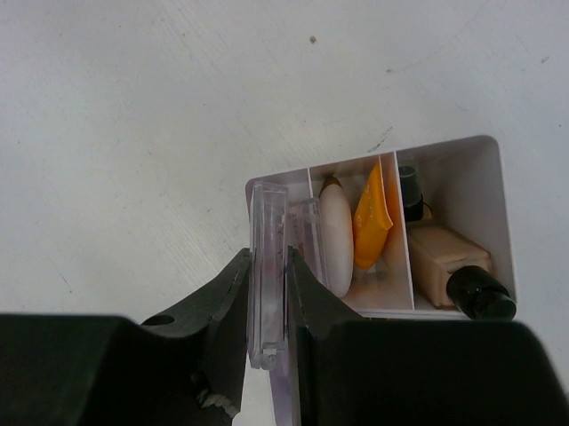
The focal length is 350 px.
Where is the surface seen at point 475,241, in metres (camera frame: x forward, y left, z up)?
(0.202, -0.111, -0.014)

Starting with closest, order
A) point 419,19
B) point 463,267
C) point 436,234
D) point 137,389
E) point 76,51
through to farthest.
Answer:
point 137,389 → point 463,267 → point 436,234 → point 419,19 → point 76,51

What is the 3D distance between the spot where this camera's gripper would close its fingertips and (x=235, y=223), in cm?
17.8

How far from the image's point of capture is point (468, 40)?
0.301m

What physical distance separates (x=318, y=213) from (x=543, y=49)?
0.256m

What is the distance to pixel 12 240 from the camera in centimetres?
33.9

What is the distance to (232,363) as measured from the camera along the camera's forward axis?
0.271 ft

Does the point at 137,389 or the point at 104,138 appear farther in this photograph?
the point at 104,138

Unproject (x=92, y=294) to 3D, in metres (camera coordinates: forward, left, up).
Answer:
(0.335, 0.186, -0.074)

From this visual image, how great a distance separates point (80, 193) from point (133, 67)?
0.425ft

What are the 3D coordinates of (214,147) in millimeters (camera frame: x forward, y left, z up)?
(321, 65, 65)

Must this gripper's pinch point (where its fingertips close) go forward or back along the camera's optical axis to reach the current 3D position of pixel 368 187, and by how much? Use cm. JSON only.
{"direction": "forward", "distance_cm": 7.0}

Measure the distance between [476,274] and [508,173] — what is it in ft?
0.578

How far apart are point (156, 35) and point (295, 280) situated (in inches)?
12.32

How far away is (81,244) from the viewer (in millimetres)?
334

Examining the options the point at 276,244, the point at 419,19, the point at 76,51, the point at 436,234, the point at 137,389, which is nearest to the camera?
the point at 137,389

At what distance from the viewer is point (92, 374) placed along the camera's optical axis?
0.031m

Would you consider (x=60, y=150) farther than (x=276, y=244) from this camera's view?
Yes

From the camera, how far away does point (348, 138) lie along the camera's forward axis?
312 mm

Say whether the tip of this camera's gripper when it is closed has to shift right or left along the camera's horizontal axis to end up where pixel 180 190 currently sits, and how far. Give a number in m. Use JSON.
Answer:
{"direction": "left", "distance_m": 0.091}

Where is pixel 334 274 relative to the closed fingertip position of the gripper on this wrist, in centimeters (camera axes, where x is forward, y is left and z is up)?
(7.6, -3.9, -2.0)

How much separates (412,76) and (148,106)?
0.243m

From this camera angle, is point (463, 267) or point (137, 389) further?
point (463, 267)

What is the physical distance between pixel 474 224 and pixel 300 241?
104mm

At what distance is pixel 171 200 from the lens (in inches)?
12.83

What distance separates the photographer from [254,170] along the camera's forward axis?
1.048ft

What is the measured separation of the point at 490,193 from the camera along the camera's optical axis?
186 millimetres
